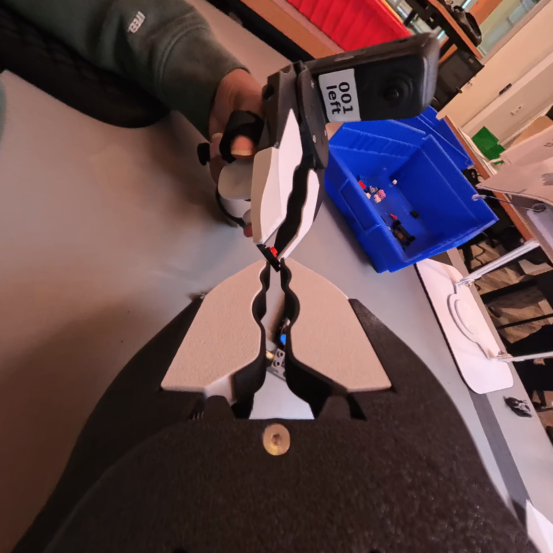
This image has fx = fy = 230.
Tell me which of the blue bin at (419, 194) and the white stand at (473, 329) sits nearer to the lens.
the white stand
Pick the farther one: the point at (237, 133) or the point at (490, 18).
the point at (490, 18)
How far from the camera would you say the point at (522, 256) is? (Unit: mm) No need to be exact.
1501 mm
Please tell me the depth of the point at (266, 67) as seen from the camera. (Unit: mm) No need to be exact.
473 mm
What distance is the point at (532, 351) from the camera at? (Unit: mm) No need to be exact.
1462 mm
